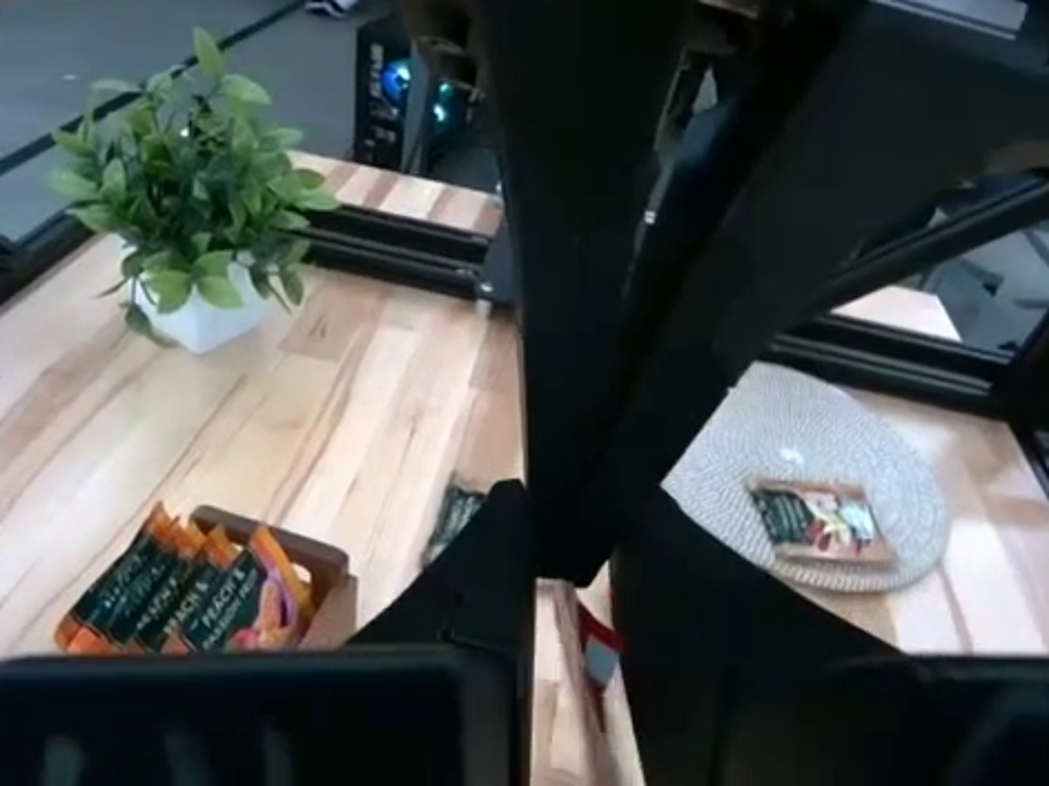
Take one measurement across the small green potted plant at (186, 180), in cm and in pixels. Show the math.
True size ≈ 15.5 cm
Edge pixels: (136, 86), (260, 320)
Size in pixels = √((260 - 136)² + (320 - 86)²) = 265 px
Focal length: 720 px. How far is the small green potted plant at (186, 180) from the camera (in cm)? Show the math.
Depth = focal length · true size / size in pixels = 720 · 15.5 / 265 = 42.1 cm
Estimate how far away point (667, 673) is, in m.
0.077
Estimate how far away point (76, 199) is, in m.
0.396
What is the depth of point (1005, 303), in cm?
181.6
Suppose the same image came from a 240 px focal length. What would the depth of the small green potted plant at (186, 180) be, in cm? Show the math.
Depth = focal length · true size / size in pixels = 240 · 15.5 / 265 = 14.0 cm
